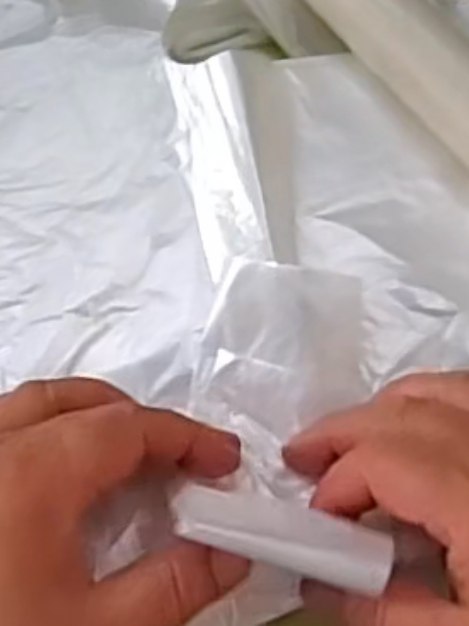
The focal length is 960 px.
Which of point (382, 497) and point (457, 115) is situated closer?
point (382, 497)

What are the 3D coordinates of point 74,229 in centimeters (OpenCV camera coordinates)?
(-6.9, -3.6, 40.9)

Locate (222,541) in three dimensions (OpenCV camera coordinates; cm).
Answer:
(-0.4, 6.7, 29.4)

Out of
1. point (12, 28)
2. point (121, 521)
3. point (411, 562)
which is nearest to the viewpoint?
point (411, 562)

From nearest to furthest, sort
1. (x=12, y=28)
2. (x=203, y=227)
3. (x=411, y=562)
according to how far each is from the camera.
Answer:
(x=411, y=562), (x=203, y=227), (x=12, y=28)

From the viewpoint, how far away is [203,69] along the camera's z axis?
0.420 m

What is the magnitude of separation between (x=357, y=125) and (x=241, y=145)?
61mm

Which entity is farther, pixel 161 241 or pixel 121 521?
pixel 161 241

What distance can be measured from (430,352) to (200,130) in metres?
0.136

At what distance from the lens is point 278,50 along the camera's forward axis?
0.464 metres

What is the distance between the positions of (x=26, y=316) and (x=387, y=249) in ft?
0.502

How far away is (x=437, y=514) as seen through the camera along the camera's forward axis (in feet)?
0.999

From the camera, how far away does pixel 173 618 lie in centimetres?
30.1

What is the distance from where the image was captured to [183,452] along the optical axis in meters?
0.331

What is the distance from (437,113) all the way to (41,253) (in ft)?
0.593

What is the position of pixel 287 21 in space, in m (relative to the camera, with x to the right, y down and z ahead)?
(0.026, -0.142, 0.456)

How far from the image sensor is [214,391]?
0.379 m

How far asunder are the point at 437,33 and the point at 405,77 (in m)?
0.024

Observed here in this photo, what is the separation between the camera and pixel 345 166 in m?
0.423

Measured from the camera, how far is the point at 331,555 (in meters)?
0.300

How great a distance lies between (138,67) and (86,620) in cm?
24.6

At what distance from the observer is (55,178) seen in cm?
41.8

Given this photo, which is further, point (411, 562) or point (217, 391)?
point (217, 391)
